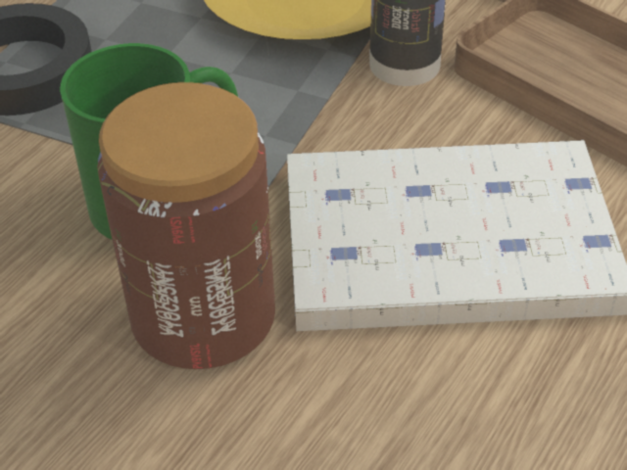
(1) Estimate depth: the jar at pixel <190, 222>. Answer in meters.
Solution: 0.547 m
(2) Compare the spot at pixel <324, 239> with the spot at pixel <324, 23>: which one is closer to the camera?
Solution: the spot at pixel <324, 239>
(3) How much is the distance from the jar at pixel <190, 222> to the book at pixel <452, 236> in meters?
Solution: 0.205 m
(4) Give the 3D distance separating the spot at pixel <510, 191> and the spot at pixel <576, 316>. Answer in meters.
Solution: 0.099 m
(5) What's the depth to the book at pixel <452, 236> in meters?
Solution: 0.687 m
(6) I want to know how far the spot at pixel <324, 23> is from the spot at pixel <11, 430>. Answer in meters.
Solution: 0.423 m
